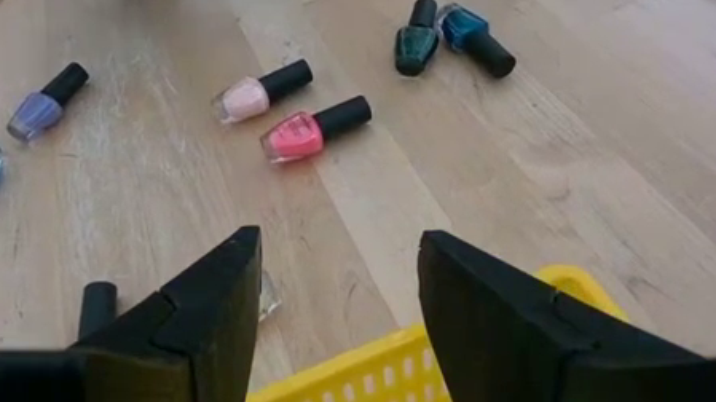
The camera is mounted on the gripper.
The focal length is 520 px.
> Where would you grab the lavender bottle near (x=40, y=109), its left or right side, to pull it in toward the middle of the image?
right
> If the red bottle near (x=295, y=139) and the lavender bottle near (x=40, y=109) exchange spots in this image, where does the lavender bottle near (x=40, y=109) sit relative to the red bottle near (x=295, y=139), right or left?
right
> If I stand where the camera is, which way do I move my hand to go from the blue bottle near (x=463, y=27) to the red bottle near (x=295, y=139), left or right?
left
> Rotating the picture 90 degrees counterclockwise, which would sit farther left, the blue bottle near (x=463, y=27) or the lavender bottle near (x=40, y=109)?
the blue bottle
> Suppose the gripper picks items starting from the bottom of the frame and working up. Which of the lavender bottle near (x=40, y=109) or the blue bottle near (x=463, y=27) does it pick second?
the blue bottle
